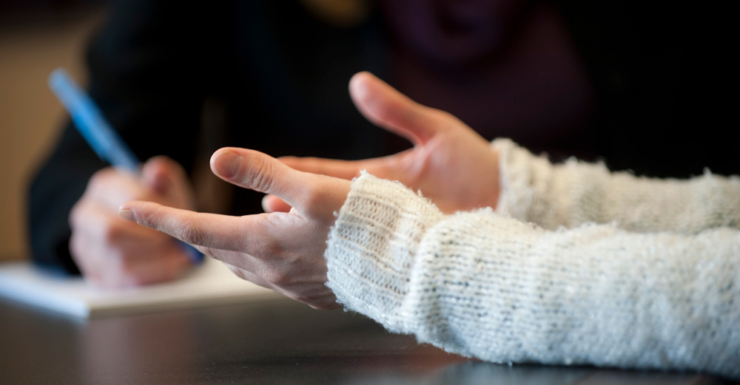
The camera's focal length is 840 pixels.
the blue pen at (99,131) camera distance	46.6 cm.
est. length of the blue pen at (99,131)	13.5 cm.
